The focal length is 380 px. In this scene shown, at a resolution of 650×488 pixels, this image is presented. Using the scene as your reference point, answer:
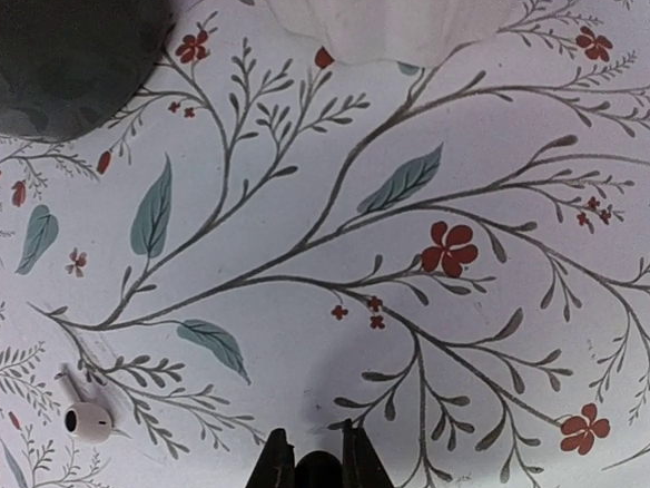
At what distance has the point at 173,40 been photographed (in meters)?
0.115

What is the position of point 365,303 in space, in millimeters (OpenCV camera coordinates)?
(11, 16, 103)

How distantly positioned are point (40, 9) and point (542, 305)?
0.153 m

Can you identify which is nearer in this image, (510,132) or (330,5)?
(330,5)

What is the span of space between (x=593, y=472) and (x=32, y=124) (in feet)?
0.715

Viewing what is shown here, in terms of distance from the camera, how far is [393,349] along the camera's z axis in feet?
0.332

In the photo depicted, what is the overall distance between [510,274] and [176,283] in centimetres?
9.9

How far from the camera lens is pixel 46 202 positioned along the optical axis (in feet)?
0.397

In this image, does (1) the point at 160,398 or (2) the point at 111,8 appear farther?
(1) the point at 160,398

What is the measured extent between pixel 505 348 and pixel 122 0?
150 mm

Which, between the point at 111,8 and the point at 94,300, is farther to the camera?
the point at 94,300

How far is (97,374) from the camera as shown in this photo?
115 millimetres

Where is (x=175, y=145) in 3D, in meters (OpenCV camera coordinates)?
(-0.048, -0.032, 0.113)

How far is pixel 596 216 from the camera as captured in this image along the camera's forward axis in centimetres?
9.4

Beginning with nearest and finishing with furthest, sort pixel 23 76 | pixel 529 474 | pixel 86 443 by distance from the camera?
pixel 23 76
pixel 529 474
pixel 86 443

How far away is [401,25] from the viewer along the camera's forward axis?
0.082m

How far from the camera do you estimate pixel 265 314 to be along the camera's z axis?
10.7 centimetres

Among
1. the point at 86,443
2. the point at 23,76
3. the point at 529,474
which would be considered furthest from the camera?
the point at 86,443

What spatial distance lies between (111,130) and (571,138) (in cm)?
15.2

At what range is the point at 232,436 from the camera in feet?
0.350

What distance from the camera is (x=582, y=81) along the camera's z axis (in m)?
0.095

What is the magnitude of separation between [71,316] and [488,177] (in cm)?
14.7

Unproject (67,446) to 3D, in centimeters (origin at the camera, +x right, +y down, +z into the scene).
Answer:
(-10.6, 8.4, 11.7)
